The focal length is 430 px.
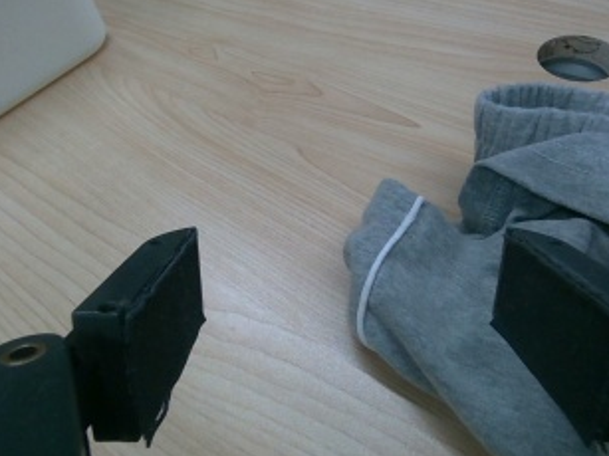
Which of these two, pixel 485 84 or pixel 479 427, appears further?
pixel 485 84

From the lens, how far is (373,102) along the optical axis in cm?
28.1

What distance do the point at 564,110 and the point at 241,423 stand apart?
18.7 centimetres

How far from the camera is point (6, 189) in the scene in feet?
0.946

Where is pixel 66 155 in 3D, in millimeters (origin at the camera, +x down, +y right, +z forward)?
(-50, -164, 298)

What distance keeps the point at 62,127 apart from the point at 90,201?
0.086 meters

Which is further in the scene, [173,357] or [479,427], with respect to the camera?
[479,427]

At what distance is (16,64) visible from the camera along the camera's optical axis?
324 millimetres

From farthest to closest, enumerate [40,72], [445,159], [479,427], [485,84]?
1. [40,72]
2. [485,84]
3. [445,159]
4. [479,427]

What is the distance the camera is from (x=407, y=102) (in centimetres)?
27.6

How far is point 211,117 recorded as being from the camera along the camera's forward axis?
0.297 metres

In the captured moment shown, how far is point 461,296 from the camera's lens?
170mm

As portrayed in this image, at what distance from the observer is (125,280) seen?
0.245ft

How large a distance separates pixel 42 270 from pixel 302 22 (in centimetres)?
26.0

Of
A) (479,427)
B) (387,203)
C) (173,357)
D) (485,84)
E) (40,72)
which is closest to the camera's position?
(173,357)

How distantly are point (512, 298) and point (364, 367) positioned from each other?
0.354 feet

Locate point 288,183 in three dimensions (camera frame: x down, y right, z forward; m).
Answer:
(-0.026, -0.009, 0.253)

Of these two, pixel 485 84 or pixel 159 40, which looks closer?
pixel 485 84

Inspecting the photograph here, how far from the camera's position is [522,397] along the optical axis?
14.6cm

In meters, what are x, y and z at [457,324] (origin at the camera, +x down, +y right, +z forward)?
(0.036, 0.058, 0.162)

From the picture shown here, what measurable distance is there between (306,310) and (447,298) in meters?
0.067

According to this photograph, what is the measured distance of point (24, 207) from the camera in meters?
0.276

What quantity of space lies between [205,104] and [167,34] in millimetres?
109
